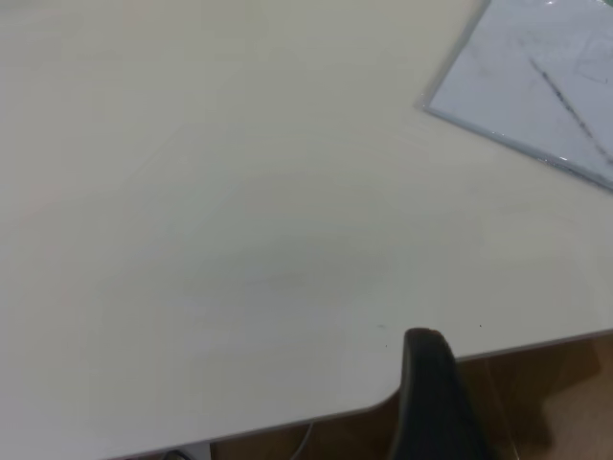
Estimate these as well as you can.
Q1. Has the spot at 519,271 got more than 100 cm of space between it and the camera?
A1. no

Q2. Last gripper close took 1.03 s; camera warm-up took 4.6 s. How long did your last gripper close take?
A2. My last gripper close took 1.03 s.

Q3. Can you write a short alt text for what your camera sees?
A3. A pale tabletop seen from above, with a flat, shiny item at the upper right and a dark object by the table's lower edge.

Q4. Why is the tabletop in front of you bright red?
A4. The tabletop isn't bright red; it's a pale, off-white colour.

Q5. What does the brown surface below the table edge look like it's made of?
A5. Possibly wood

